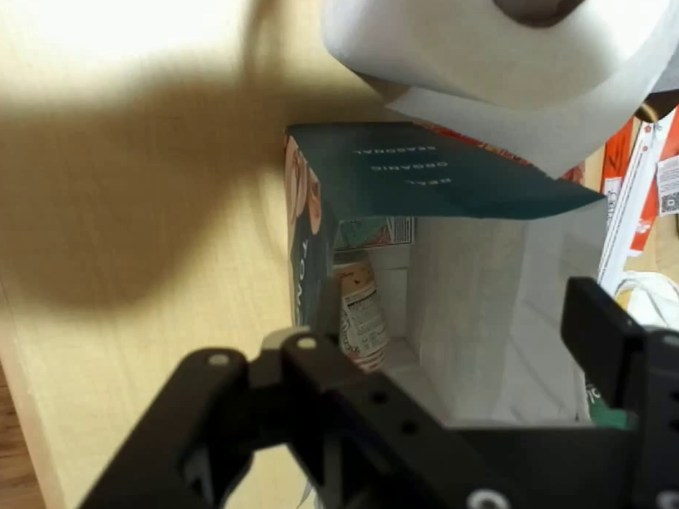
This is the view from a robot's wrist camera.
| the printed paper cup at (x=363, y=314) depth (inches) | 19 |
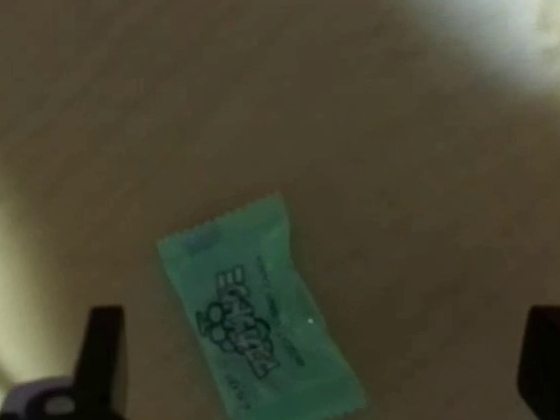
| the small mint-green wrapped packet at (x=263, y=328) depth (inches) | 8 |
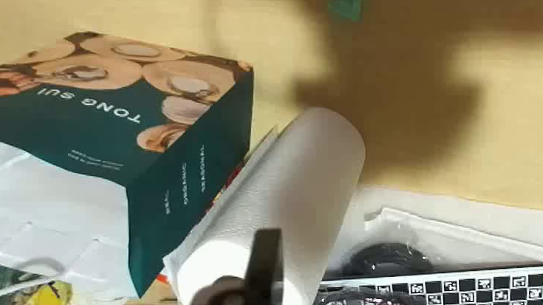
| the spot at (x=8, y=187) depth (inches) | 17 |
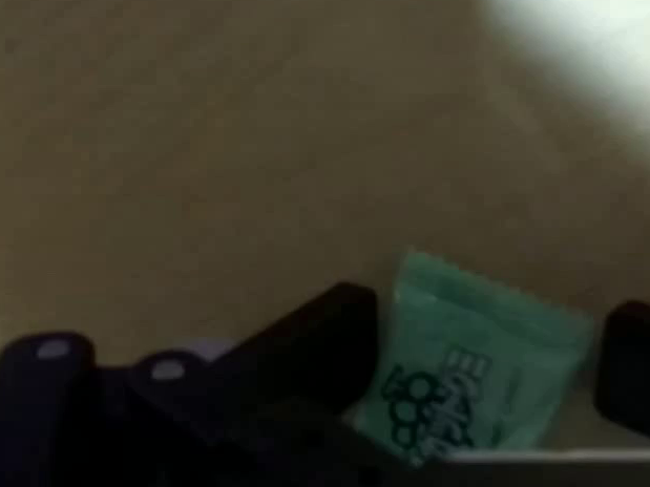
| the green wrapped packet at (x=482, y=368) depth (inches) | 6 |
